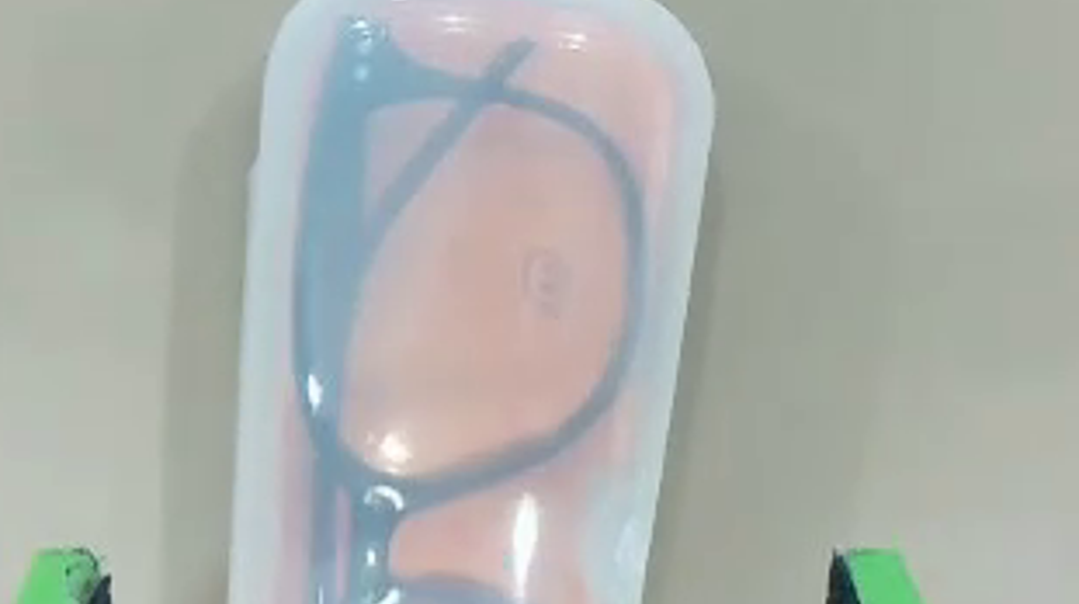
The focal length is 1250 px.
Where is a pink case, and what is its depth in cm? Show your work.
Pixel: (473, 449)
Edges: (236, 447), (655, 507)
Apparent size = sqrt((655 - 236)^2 + (507 - 447)^2) = 423 px
True size: about 6.9 cm
Depth = focal length * true size / apparent size = 1250 * 6.9 / 423 = 20.4 cm
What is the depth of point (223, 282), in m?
0.19
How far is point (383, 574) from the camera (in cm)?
20.1
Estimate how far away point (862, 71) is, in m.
0.19
